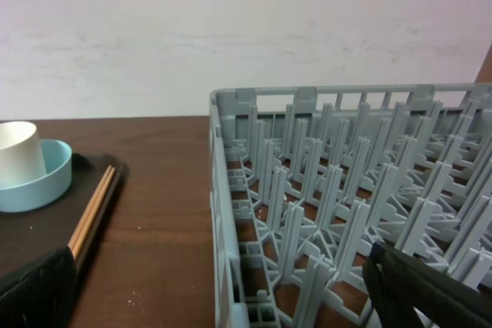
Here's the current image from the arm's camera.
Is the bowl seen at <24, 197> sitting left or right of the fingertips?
Left.
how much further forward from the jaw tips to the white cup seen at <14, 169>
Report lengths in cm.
22.9 cm.
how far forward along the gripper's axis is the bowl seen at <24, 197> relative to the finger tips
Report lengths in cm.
22.3 cm.
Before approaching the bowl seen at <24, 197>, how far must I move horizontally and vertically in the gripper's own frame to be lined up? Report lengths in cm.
22.5 cm left, 10.8 cm down.
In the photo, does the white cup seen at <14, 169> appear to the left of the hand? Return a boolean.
True
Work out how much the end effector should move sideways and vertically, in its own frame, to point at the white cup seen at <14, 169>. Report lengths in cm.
23.1 cm left, 7.5 cm down.
